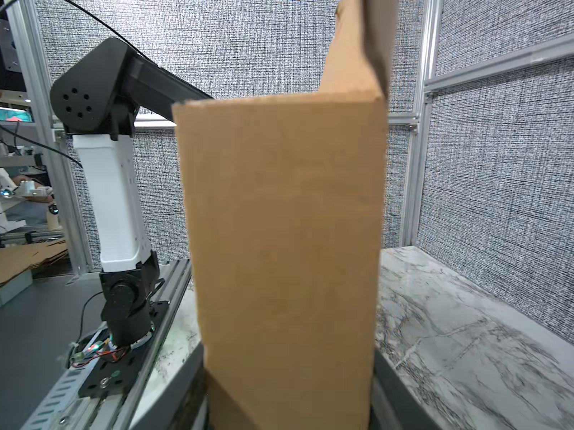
the box seen at <283, 242> z distance from camera - 6.5 cm
the surface at <518, 406> vs the surface at <64, 248> nearer - the surface at <518, 406>
less depth (the surface at <132, 91> vs the surface at <22, 270>) - the surface at <132, 91>
the surface at <104, 128> z distance from camera - 32.7 cm
depth to the surface at <114, 317> - 39.2 cm
the surface at <474, 288> distance to camera - 57.6 cm
